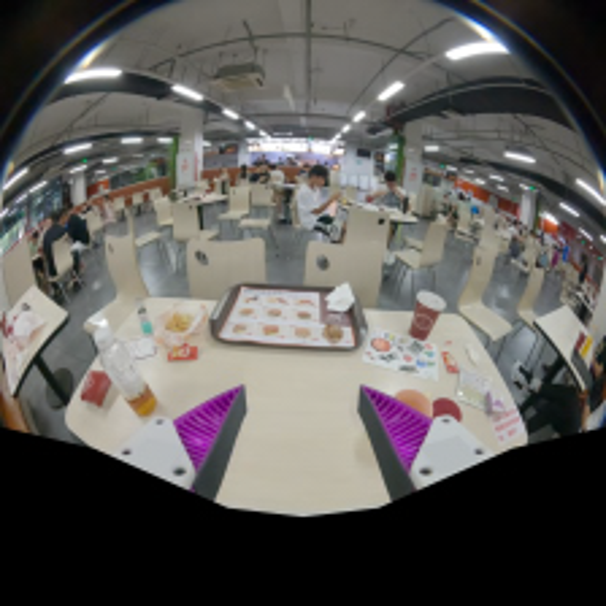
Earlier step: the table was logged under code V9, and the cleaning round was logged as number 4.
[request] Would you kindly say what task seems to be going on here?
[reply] Clearing up a dining table
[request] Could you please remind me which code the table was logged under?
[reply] The table was logged under code V9.
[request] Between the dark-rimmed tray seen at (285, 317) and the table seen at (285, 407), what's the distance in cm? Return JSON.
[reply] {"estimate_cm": 29.3}
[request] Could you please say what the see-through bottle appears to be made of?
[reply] Clear plastic
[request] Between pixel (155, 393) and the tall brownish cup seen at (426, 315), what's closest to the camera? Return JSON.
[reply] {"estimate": "pixel (155, 393)"}
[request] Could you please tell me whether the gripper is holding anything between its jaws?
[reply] No, it isn't.
